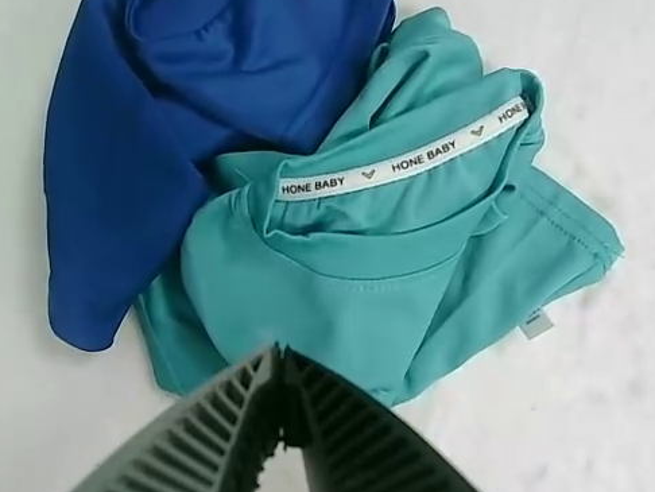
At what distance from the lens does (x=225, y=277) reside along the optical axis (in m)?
0.275

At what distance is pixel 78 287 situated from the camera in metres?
0.289

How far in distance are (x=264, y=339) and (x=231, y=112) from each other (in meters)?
0.106

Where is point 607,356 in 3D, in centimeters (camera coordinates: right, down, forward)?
(12.7, 5.0, 28.0)

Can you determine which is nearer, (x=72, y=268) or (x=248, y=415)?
(x=248, y=415)

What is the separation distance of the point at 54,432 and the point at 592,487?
27.3cm

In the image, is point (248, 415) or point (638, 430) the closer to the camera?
point (248, 415)

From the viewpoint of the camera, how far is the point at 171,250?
0.285m

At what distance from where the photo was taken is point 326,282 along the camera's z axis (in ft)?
0.848

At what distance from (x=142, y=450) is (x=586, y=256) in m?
0.235

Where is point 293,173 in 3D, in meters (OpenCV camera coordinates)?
(-0.015, -0.031, 0.258)

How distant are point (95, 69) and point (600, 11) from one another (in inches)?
9.73

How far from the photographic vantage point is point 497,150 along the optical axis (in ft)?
0.844

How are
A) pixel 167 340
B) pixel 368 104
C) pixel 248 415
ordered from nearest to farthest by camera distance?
pixel 248 415 → pixel 368 104 → pixel 167 340

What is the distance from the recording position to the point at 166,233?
280 mm

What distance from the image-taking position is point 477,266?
28.4cm

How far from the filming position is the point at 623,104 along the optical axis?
0.958 feet

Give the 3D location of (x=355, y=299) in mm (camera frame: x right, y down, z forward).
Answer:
(12, 23, 257)

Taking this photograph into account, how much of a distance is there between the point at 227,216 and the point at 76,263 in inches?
3.15

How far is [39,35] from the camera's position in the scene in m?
0.362

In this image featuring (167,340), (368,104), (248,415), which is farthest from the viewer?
(167,340)
